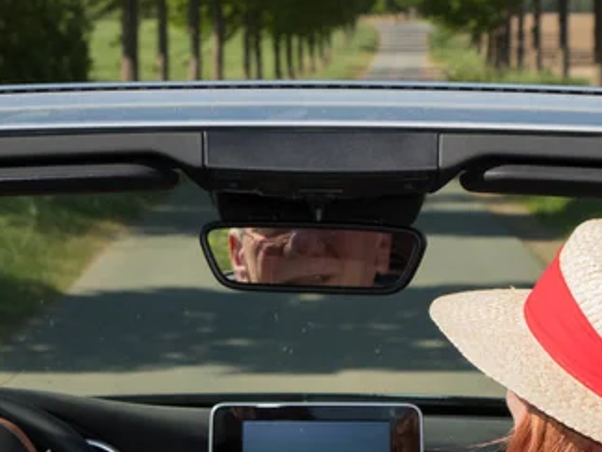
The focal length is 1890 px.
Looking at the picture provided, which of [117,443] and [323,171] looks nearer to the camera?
[323,171]

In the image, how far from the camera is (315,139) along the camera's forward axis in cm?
284

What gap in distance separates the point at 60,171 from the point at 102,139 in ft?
0.55

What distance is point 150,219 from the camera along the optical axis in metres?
7.88

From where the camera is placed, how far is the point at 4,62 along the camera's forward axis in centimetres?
2975

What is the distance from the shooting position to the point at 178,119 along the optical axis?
9.42 feet

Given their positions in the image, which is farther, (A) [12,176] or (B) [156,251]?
(B) [156,251]

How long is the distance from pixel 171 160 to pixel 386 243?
0.55m

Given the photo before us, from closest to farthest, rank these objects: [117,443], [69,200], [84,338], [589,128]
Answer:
[589,128] → [117,443] → [69,200] → [84,338]

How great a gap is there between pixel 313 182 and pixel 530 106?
0.35m

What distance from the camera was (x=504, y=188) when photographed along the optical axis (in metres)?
2.99

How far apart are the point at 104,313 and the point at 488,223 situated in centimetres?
390

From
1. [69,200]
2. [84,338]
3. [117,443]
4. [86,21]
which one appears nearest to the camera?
[117,443]

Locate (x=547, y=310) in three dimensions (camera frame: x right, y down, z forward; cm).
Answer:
(38, 13, 290)

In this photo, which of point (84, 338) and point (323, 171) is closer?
point (323, 171)

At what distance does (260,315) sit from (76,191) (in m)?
8.19

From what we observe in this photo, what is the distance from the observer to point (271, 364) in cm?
977

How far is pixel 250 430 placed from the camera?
362cm

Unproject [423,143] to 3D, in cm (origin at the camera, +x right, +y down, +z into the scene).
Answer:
(18, -12, 286)

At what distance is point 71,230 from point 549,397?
21.0 feet

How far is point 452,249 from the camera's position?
45.7 feet

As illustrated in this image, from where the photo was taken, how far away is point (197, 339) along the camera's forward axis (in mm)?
10100

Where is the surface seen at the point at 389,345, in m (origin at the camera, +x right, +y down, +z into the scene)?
(0.49, 0.66, 10.43)
